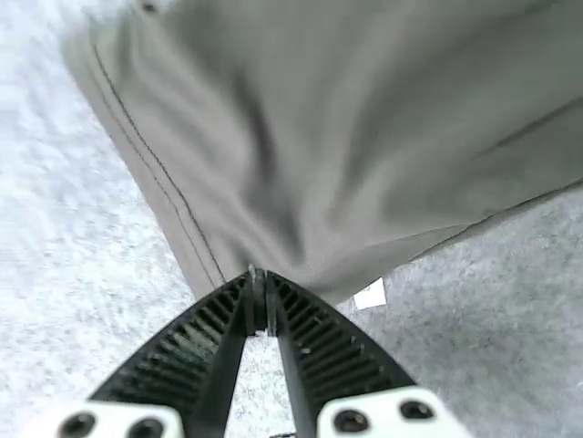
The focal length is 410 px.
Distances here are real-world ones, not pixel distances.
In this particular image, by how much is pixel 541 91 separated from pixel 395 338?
0.13m

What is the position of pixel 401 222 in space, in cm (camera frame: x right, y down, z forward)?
(5.7, 0.4, 19.7)

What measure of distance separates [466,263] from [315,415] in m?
0.15

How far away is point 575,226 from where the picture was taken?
195 mm

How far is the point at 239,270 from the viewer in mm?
206

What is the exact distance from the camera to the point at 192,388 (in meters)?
0.08

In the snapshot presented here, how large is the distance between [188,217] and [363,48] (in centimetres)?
11.0

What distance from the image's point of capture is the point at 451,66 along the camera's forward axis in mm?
176

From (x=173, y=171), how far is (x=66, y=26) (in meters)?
0.07

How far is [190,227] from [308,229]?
2.25 inches

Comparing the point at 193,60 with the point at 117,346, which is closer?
the point at 193,60

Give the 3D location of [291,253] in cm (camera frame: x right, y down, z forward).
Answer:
(0.5, 1.9, 20.3)

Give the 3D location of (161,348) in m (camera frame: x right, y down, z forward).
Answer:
(-0.026, 0.030, 0.092)

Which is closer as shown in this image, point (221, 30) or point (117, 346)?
point (221, 30)

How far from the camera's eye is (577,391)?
0.721 feet

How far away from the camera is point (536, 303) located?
20.7 centimetres

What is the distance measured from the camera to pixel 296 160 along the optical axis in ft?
0.63

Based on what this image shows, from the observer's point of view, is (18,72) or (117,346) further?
(117,346)

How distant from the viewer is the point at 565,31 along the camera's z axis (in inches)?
6.71

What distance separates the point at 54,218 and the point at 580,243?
254 mm

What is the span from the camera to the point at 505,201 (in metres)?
0.19
